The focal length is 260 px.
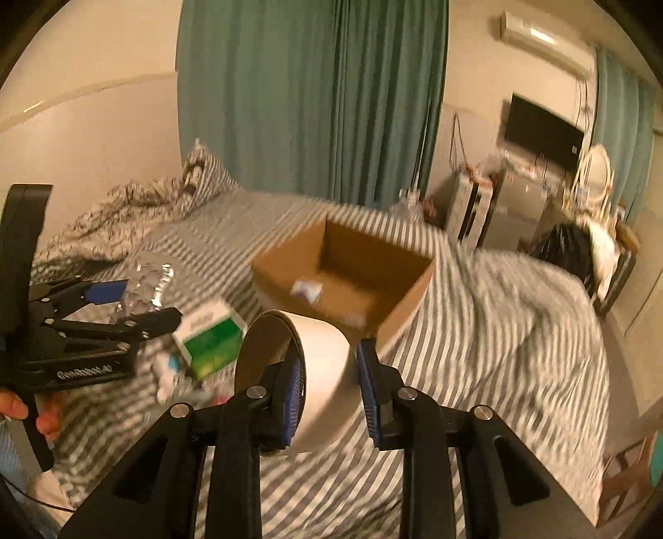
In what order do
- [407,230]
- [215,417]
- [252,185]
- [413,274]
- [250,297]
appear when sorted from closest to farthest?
1. [215,417]
2. [413,274]
3. [250,297]
4. [407,230]
5. [252,185]

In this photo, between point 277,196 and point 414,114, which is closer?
point 277,196

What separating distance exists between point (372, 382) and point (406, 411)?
18mm

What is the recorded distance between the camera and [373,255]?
1.463 feet

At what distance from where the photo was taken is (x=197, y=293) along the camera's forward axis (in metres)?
0.445

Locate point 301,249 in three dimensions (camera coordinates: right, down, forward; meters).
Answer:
(-0.052, -0.052, 0.453)

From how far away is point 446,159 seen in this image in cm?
181.8

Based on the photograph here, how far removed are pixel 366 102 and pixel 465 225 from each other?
1.321m

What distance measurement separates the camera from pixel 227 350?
0.309 m

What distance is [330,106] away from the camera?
6.148ft

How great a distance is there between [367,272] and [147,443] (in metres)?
0.449

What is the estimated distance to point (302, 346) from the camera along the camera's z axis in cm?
9.9

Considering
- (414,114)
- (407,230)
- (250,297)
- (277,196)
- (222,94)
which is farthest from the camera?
(414,114)

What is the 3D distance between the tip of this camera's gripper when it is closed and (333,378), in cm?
3.2

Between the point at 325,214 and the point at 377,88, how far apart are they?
1803 mm

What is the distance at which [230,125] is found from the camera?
1.025m

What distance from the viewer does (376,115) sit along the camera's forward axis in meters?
1.841

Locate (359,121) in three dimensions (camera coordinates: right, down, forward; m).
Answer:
(0.249, -1.364, 1.918)

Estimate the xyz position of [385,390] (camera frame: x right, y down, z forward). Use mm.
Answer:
(18, 37, 78)

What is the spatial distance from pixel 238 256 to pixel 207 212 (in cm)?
27.8

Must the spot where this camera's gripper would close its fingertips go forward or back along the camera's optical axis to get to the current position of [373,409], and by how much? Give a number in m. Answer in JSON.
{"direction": "back", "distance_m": 0.057}

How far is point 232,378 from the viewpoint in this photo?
0.328m

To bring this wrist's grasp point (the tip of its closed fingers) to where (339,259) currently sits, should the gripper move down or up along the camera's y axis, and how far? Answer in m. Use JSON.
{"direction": "up", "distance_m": 0.075}

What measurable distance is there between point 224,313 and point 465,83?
227.3 cm

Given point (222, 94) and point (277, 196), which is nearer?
point (277, 196)

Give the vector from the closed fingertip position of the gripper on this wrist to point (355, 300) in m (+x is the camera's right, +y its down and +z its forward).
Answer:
(0.041, 0.002, 0.318)

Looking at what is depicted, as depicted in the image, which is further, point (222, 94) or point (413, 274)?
point (222, 94)
